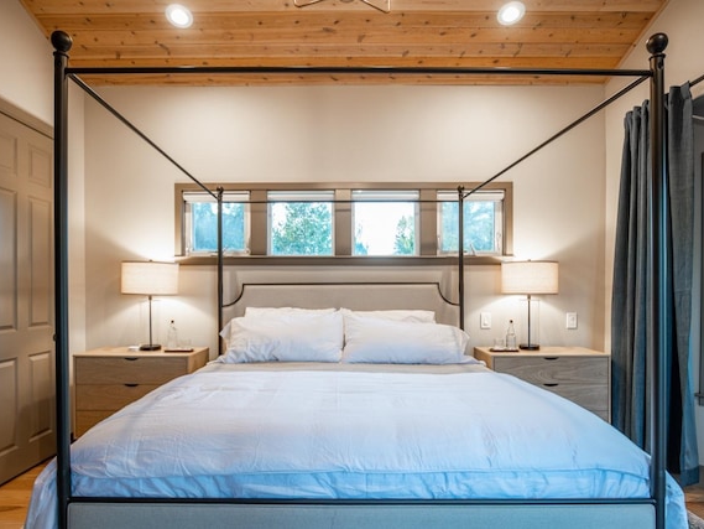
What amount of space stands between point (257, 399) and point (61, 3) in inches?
122

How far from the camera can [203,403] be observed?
172cm

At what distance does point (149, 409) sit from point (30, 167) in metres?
2.24

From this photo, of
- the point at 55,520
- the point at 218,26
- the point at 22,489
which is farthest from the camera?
the point at 218,26

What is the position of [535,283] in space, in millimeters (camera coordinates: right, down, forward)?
(1377, 140, 3233)

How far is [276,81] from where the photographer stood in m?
3.51

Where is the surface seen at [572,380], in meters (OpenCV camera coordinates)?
(1.57, 0.83, 3.07)

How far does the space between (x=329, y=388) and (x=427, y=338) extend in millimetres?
974

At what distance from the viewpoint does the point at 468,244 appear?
3.62m

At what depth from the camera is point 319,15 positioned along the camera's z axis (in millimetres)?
3059

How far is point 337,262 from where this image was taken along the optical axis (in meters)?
3.53

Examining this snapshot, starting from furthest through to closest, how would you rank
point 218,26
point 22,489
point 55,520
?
point 218,26, point 22,489, point 55,520

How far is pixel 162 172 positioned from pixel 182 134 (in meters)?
0.36

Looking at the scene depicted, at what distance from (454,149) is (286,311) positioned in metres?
1.90

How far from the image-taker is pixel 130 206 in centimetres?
356

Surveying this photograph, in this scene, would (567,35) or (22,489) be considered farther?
(567,35)

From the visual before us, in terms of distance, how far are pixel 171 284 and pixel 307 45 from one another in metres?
2.08

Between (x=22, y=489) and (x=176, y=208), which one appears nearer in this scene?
(x=22, y=489)

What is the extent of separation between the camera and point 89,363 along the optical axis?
305 centimetres

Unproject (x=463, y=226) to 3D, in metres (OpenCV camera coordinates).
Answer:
(0.90, -0.31, 3.49)

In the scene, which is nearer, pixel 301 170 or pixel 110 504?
pixel 110 504

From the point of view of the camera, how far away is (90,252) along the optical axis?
3555 millimetres

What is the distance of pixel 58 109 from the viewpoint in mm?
1358
